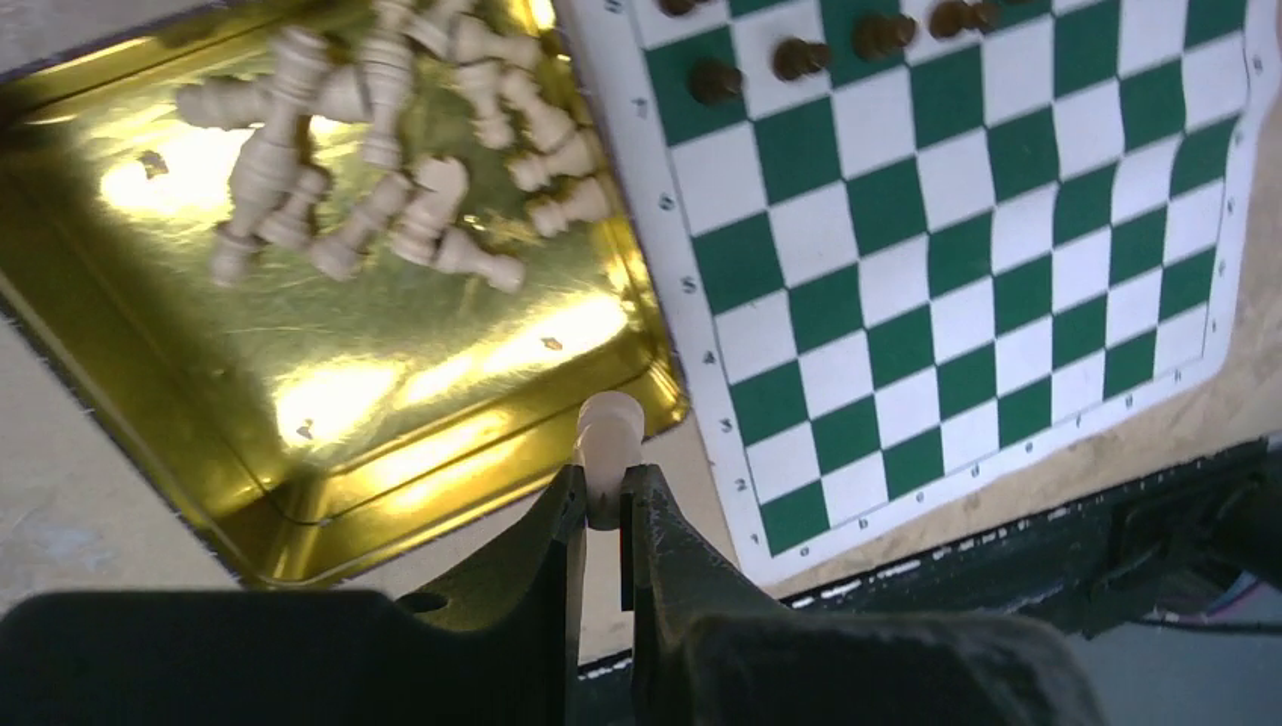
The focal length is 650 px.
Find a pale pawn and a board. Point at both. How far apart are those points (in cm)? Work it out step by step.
Pale pawn: pixel (572, 162), depth: about 23.0 cm
Board: pixel (941, 226), depth: about 30.3 cm
Offset across the image: about 16.4 cm
Depth offset = 30.3 - 23.0 = 7.3 cm
Straight-line distance = sqrt(offset across the image^2 + depth offset^2) = sqrt(16.4^2 + 7.3^2) = 18.0 cm
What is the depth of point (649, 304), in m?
0.243
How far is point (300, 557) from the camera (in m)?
0.236
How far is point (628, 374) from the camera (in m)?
0.278
